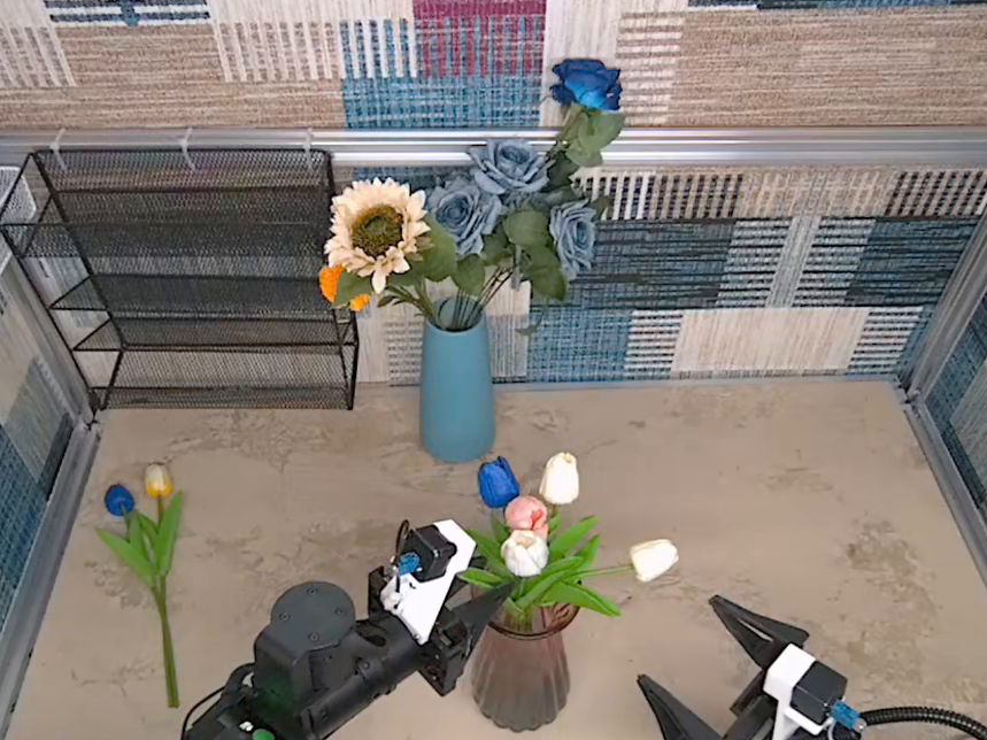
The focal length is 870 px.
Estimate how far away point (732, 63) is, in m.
0.932
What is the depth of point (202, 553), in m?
1.062
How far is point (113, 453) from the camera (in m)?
1.176
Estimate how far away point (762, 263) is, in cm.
115.0
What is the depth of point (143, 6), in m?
0.859
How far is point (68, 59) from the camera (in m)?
0.897
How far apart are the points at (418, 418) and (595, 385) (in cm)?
29.2
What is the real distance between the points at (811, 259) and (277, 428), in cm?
74.7
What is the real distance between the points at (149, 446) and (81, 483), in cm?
10.2
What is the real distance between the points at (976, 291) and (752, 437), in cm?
34.0
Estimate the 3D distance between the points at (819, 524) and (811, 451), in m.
0.115
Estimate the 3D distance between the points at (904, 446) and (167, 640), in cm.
97.8
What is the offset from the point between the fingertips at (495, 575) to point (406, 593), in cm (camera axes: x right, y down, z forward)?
-6.9, 0.0, -11.5
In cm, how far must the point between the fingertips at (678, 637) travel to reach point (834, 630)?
37.2
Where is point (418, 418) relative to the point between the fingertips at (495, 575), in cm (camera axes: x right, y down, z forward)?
-9.0, -16.0, 38.9
